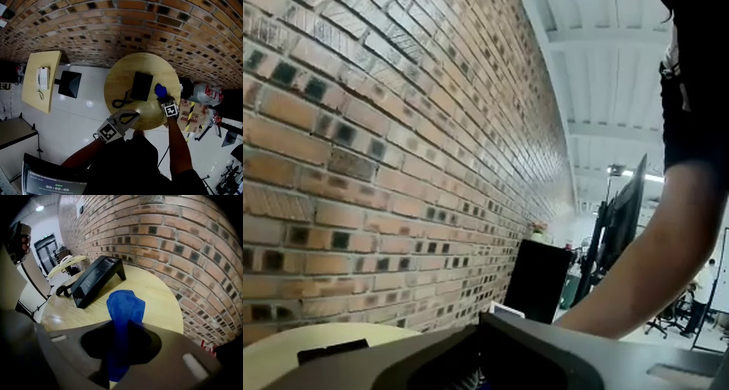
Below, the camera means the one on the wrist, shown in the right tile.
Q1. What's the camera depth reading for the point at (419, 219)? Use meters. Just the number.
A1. 0.608

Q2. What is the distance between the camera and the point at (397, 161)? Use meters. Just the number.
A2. 0.513

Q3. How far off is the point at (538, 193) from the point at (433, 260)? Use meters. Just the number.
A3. 1.331

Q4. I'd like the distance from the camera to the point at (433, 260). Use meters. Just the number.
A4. 0.693

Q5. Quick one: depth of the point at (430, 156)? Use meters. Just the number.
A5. 0.618

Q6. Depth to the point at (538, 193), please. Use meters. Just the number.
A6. 1.794

